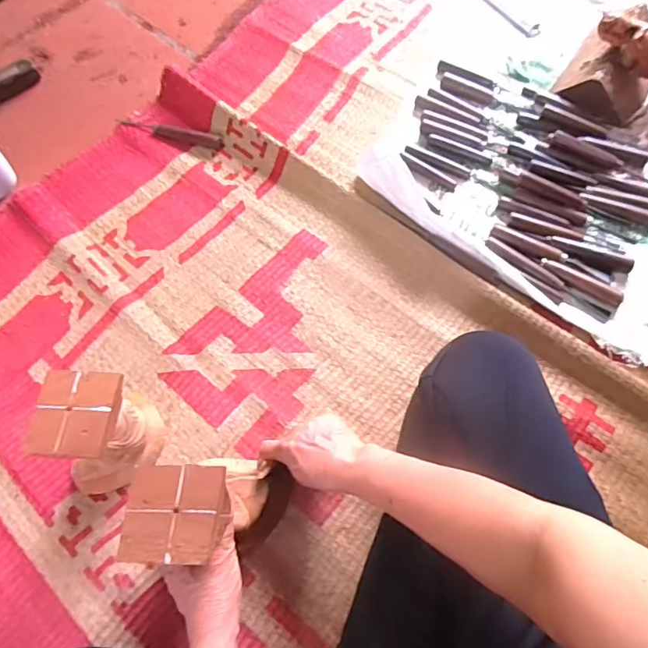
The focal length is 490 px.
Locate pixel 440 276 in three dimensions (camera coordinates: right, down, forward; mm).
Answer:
(161, -66, 666)

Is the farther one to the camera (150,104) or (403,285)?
(150,104)

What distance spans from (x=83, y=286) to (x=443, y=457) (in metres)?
0.54

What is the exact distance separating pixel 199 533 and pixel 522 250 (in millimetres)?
530

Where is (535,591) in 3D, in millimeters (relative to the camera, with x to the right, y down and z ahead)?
(136, 170, 316)

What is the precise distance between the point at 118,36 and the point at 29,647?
934 millimetres

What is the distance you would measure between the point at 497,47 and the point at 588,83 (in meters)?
0.19

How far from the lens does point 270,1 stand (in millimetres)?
919

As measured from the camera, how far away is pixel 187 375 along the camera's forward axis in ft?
2.15

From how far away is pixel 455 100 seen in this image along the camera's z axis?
0.78 m

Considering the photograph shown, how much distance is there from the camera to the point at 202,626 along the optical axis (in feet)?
1.39

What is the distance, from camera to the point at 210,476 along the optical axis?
0.44 metres

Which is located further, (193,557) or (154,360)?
(154,360)

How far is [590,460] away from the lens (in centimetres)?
56.6

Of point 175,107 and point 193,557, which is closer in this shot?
point 193,557

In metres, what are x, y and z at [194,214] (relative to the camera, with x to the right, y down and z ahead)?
(-0.193, -0.168, 0.755)

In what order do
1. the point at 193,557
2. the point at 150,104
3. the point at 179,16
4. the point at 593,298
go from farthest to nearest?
the point at 179,16, the point at 150,104, the point at 593,298, the point at 193,557

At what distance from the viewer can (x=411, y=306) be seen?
2.188 feet

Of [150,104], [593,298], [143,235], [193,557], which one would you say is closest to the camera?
[193,557]

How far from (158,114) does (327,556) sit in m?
0.71

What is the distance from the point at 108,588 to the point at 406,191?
0.58 meters

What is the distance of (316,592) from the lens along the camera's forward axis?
0.55m

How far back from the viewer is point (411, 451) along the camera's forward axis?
0.52 meters
